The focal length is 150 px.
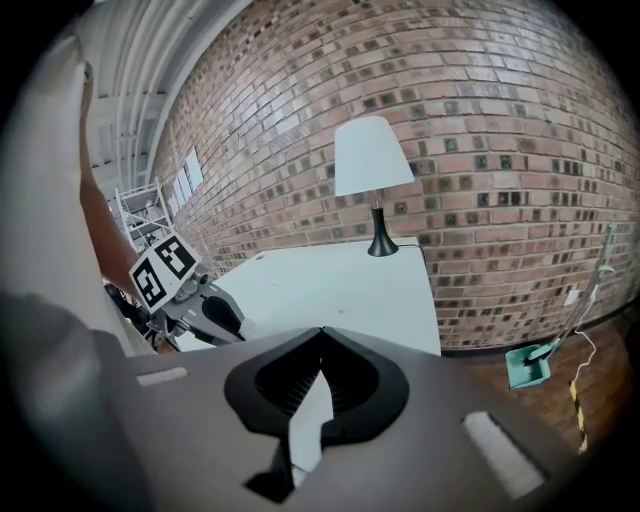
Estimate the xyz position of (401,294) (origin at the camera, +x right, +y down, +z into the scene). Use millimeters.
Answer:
(156, 79, 268)

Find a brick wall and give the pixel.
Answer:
(481, 131)

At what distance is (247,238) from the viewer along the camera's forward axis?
912mm

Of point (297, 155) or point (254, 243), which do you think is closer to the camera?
point (297, 155)

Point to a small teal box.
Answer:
(527, 365)

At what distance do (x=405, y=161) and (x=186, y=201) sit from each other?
5.757 ft

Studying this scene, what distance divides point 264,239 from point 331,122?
0.667 meters

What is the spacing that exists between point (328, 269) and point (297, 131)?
0.546m

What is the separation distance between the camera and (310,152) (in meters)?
0.519

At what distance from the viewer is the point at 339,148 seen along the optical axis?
0.328 m

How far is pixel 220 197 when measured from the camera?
2.865 ft

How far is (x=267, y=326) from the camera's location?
0.284 m

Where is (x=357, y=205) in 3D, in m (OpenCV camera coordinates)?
(0.135, -0.180, 0.539)

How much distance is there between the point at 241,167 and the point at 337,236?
2.076ft

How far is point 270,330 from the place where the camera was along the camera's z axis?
272 mm

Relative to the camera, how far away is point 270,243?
0.835 meters

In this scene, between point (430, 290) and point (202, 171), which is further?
point (202, 171)

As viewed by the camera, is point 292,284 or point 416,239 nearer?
point 292,284

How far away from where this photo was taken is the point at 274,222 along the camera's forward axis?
2.472 ft
